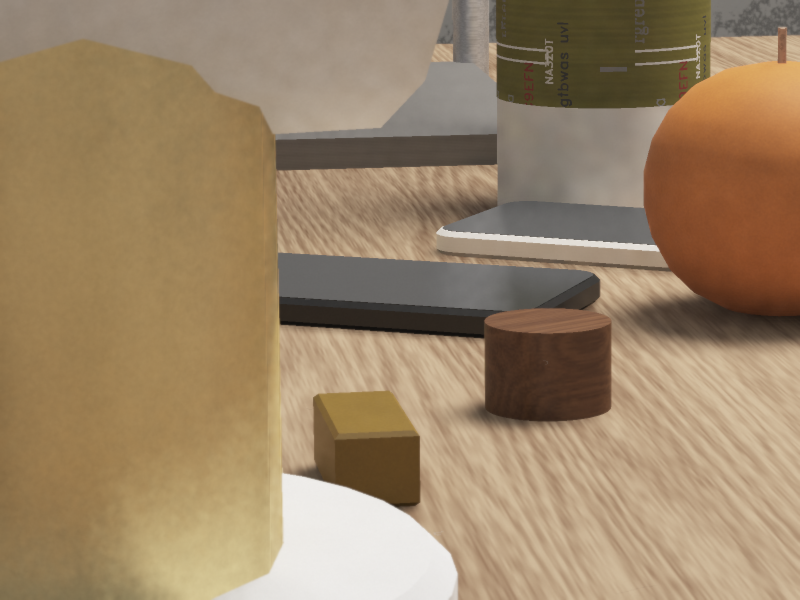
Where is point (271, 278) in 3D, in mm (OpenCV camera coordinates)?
(-21, -4, 483)

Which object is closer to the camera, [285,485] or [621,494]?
[285,485]

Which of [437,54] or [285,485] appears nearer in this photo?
[285,485]

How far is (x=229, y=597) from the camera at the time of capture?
46.9cm

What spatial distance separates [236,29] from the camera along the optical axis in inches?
17.62

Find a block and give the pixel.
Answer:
(367,445)

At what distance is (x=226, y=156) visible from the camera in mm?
461

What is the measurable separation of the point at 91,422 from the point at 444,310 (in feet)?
1.290

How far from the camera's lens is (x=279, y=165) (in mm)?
1159

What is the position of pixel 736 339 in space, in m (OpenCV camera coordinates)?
(0.094, 0.011, 0.832)

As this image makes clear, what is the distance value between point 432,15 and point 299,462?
257 millimetres

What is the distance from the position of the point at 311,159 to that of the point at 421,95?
0.464ft

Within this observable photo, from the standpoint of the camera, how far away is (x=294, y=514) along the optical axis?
518mm

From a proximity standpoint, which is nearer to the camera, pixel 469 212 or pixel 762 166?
pixel 762 166

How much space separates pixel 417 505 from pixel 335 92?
208 mm

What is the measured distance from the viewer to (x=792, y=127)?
0.825m

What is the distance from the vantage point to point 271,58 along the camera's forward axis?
0.455 metres

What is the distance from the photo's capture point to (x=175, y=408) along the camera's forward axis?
459 millimetres
